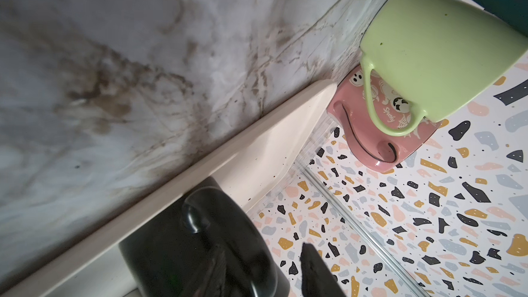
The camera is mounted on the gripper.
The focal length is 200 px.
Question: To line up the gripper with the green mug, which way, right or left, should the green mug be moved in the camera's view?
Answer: left

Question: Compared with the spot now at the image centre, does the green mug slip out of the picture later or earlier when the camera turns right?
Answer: later

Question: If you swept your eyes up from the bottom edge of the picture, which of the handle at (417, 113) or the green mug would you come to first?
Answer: the handle

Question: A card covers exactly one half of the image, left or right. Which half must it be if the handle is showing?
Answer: left

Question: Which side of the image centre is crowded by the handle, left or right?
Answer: right

